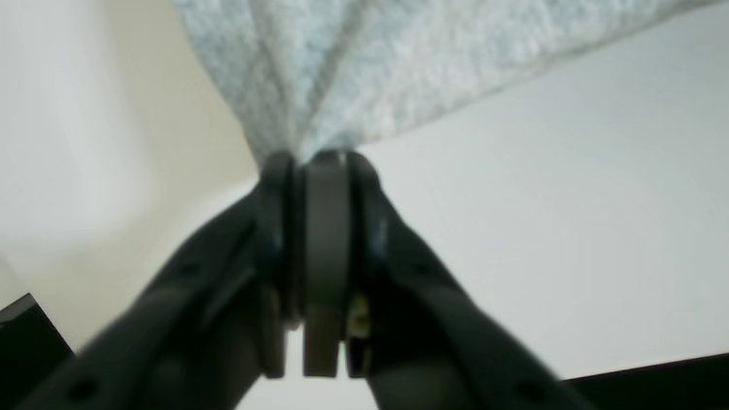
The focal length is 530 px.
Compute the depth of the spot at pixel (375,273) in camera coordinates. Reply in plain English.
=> Its depth is about 92 mm.
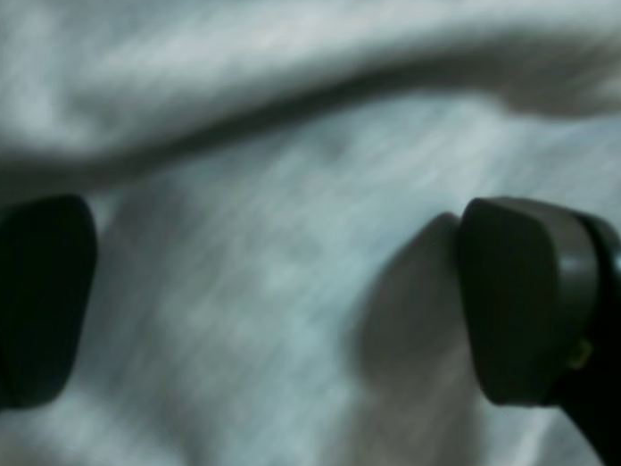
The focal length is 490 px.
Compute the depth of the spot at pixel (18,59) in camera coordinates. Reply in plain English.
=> Its depth is about 116 mm.
